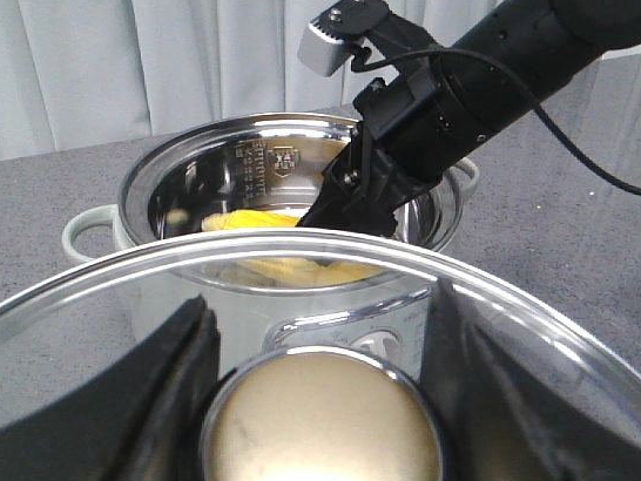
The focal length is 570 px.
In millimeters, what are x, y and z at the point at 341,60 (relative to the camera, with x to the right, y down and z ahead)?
(12, -102, 321)

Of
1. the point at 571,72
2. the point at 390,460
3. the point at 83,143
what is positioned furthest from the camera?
the point at 83,143

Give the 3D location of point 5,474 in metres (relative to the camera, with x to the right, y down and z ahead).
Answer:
(-0.034, 0.025, 0.064)

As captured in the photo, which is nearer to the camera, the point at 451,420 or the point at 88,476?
the point at 88,476

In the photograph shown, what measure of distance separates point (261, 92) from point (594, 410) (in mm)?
707

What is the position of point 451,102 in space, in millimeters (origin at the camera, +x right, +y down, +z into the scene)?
(70, -74, 305)

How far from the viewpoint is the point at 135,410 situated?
3.12 inches

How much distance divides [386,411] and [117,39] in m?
0.677

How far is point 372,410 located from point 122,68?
685mm

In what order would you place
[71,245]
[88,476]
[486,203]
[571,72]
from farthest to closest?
1. [486,203]
2. [71,245]
3. [571,72]
4. [88,476]

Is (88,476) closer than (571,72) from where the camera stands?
Yes

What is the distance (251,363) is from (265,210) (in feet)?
1.338

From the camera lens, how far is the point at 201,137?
46.9 cm

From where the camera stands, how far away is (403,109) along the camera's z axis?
0.319m

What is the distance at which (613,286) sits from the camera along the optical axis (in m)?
0.531

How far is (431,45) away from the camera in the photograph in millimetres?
317

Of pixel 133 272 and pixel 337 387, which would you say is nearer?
pixel 337 387

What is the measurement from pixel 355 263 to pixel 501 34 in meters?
0.163

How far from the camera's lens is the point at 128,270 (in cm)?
18.6

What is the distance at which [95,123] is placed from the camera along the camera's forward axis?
2.345 feet

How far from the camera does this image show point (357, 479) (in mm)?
88

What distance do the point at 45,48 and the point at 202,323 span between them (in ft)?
2.097

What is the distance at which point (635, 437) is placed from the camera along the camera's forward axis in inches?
6.02
